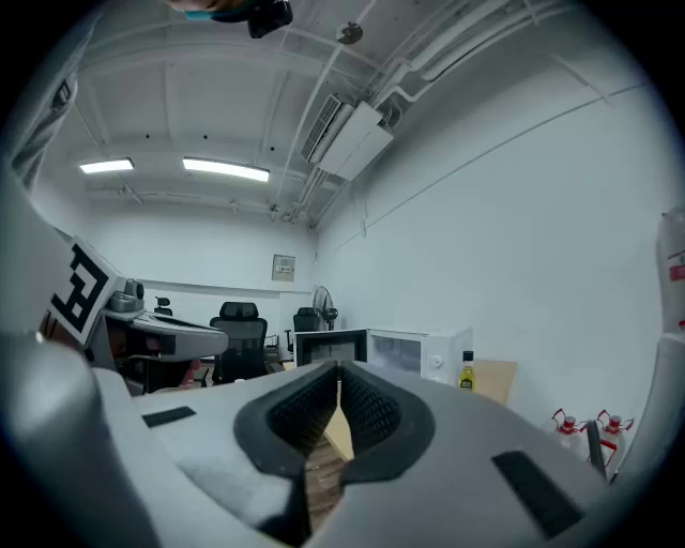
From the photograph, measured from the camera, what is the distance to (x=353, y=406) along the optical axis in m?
0.086

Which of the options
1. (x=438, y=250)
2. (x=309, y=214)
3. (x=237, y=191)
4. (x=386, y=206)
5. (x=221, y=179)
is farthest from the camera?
(x=309, y=214)

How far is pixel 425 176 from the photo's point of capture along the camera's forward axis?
125.5cm

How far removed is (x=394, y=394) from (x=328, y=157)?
2203mm

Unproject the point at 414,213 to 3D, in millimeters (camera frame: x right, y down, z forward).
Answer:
(667, -599, 1359)

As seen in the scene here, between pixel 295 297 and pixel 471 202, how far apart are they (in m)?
3.025

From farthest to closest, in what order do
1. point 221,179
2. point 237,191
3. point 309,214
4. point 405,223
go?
point 309,214
point 237,191
point 221,179
point 405,223

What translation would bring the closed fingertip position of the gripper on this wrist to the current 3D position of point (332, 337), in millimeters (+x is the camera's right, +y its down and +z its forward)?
(-38, 213, 592)

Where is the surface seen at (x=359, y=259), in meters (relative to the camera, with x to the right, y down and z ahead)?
(0.215, -0.241, 2.054)

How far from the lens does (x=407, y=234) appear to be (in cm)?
142.3

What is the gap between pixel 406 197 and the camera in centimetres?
146.2

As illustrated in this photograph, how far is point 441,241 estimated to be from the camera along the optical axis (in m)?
1.126

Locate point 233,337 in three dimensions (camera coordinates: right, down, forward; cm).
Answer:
(-95.5, 52.3, 122.3)

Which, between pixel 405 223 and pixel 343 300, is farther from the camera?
pixel 343 300

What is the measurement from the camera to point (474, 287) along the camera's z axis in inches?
35.01

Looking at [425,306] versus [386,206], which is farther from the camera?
[386,206]

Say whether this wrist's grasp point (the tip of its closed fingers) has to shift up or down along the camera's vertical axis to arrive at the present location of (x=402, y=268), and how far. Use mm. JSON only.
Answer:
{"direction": "up", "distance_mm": 148}

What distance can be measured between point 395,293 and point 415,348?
719mm

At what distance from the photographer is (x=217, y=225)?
262.8 centimetres

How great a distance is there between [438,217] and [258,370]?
6.661 ft

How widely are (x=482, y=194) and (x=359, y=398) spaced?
1389mm

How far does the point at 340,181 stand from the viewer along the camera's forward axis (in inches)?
97.98

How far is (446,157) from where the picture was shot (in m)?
1.055

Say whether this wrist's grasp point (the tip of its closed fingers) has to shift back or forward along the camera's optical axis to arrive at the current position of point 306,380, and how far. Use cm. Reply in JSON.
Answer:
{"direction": "back", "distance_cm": 2.7}

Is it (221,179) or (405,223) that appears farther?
(221,179)

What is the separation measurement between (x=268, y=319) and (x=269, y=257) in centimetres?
120.3

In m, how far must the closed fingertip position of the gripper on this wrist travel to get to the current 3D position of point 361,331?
0.687
